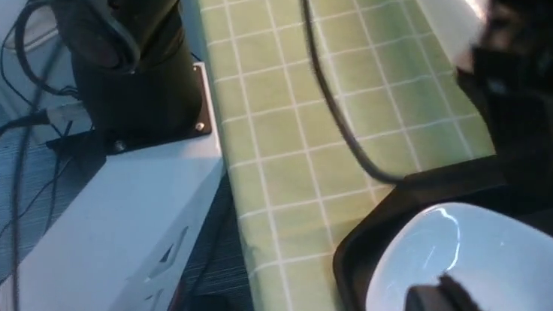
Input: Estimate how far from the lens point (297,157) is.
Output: I'd estimate 54.3 cm.
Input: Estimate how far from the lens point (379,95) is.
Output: I'd estimate 56.8 cm.
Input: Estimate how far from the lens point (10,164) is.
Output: I'd estimate 154.5 cm.
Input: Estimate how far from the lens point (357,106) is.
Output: I'd estimate 56.5 cm.
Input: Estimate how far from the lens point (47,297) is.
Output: I'd estimate 54.1 cm.
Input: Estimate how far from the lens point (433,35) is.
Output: I'd estimate 60.0 cm.
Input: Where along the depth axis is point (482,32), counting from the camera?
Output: Somewhere near 29.7 cm.
